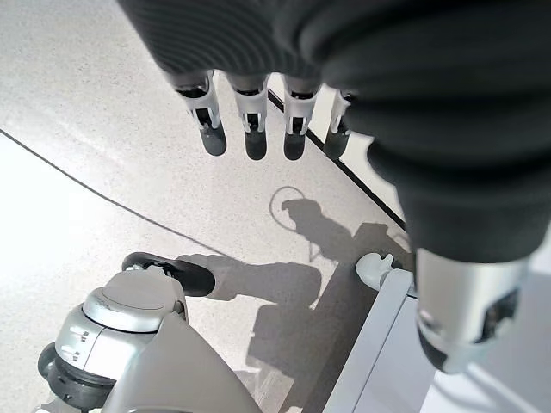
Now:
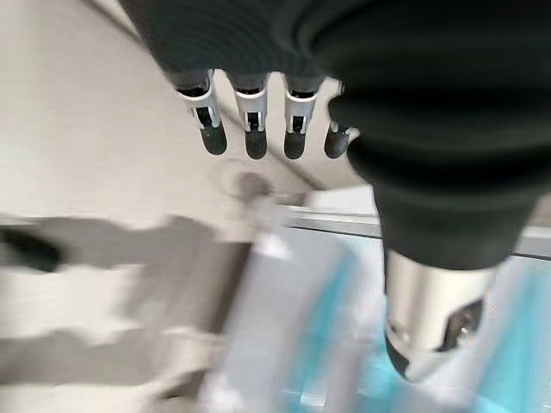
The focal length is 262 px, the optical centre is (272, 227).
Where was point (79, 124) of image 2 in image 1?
[225, 184]
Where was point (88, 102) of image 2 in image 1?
[234, 167]
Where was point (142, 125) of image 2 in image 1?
[270, 185]
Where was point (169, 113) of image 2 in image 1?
[292, 175]
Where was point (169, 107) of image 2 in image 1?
[293, 170]
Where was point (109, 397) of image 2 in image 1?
out of view
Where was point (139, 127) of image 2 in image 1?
[267, 187]
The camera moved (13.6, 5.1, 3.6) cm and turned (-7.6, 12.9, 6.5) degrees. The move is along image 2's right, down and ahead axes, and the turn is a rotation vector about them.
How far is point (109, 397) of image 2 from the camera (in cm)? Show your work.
Match in image 1: out of view, so can't triangulate
Depth by eye: about 64.4 cm
